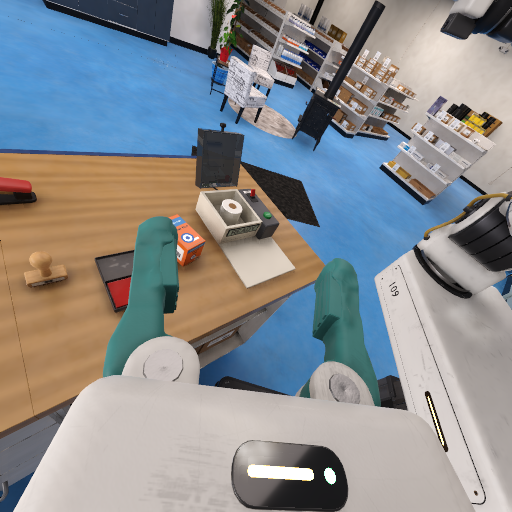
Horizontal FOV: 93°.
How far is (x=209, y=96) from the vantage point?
3995 millimetres

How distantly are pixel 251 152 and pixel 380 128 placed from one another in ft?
20.391

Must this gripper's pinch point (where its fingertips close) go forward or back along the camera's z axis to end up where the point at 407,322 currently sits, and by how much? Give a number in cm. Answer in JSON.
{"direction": "forward", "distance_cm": 25.6}

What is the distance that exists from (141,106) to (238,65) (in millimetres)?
1421

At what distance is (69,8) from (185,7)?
209.3cm

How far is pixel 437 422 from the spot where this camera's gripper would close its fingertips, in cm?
33.8

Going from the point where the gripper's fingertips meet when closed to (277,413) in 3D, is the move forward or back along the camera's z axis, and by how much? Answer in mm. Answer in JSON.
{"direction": "back", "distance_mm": 78}

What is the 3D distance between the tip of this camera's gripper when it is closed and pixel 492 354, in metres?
0.441

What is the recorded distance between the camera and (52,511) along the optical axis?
0.029 meters

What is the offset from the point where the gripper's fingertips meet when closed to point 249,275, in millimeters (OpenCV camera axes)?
(-16, 56, 564)

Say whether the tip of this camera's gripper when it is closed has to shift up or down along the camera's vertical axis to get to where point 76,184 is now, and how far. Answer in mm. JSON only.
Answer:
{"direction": "up", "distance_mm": 195}

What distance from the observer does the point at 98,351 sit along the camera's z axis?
17.35 inches

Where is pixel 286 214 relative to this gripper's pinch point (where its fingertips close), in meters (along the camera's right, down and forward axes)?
(0.338, -0.457, 2.535)

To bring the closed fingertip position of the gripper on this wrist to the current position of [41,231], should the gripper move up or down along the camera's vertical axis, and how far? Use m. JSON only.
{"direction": "up", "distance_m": 0.054}

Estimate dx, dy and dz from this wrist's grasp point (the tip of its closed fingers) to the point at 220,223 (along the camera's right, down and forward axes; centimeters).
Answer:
(-9.9, -9.2, 56.3)

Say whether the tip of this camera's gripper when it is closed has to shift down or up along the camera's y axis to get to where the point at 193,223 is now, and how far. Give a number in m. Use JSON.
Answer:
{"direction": "up", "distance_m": 0.099}

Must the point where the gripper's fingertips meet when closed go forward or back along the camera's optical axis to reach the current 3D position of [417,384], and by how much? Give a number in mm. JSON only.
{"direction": "forward", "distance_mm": 204}

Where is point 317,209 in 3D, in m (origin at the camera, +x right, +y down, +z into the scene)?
(0.771, -0.583, 3.022)

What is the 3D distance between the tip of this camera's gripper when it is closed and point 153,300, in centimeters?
5.7

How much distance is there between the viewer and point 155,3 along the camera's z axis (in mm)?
4168
